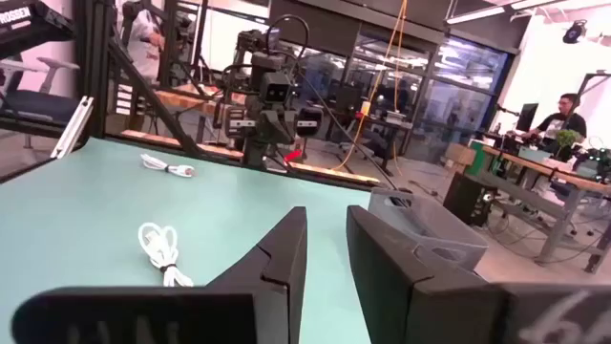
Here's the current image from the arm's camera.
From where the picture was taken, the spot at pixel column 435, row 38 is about 485.4cm away.
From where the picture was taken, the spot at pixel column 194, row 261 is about 38.7cm away.
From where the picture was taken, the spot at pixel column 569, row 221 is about 265.8cm away.
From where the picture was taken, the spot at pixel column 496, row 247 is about 291.3cm away.
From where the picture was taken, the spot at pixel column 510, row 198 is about 346.7cm away.
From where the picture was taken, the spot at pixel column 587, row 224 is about 297.5cm away.
